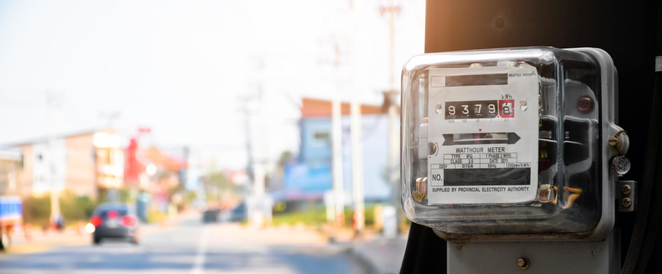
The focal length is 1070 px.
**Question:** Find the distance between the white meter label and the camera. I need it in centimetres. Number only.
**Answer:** 82.4

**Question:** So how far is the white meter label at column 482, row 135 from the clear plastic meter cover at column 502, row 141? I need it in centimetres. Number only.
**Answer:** 1.6

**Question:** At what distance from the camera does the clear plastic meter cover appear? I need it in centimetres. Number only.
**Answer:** 81.8

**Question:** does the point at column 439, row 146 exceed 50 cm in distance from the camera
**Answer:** Yes

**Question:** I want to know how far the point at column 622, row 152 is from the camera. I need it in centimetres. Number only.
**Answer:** 82.4

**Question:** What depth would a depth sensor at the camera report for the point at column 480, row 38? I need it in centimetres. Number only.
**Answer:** 93.9

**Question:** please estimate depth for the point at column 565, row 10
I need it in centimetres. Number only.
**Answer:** 90.6

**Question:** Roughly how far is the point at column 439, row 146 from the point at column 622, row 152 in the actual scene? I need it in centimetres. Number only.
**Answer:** 14.1

